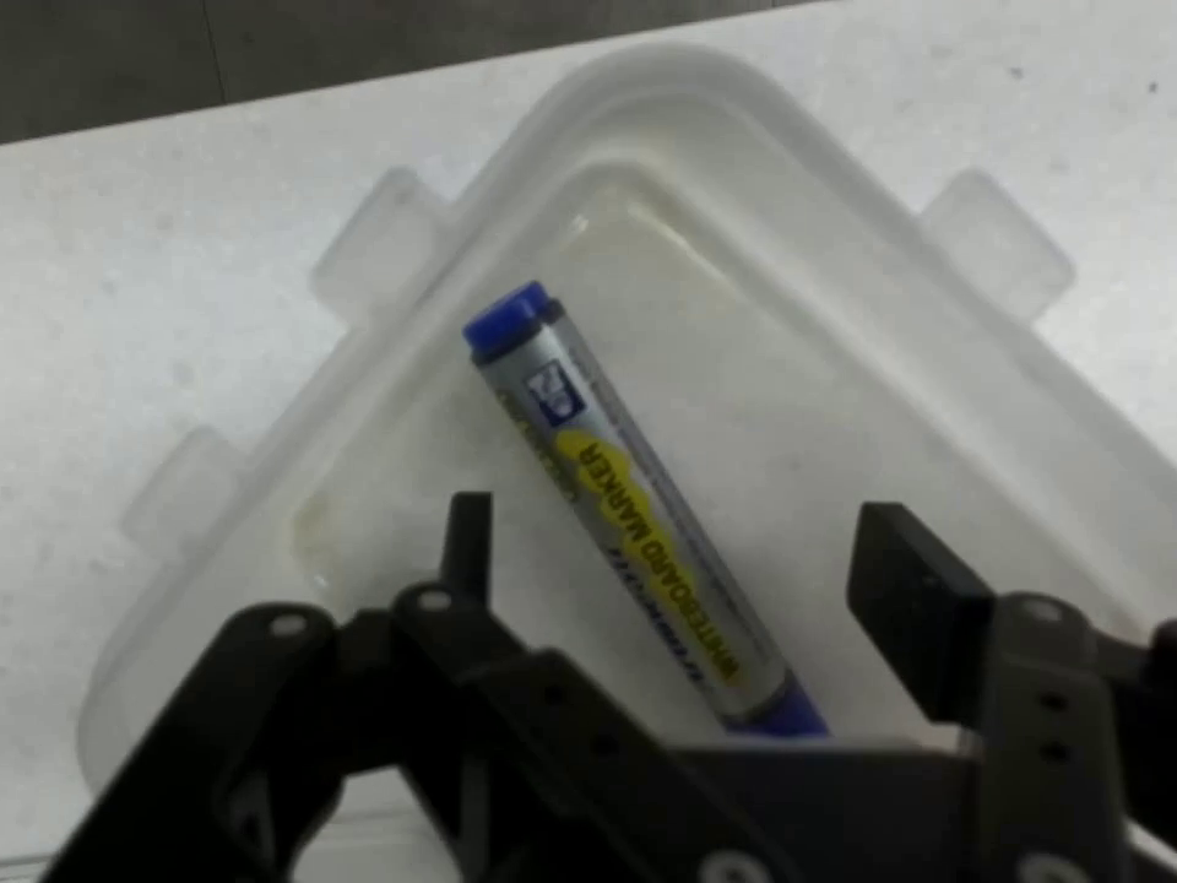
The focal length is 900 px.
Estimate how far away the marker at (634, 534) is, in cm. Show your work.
Actual span ≈ 1.8 cm
Endpoints: (604, 554), (685, 502)
Span in the image = √((685 - 604)² + (554 - 502)²) = 96 px
Depth = focal length × actual span / span in the image = 900 × 1.8 / 96 = 16.9 cm
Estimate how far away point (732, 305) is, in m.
0.17
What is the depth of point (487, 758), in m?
0.10
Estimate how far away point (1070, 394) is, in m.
0.18
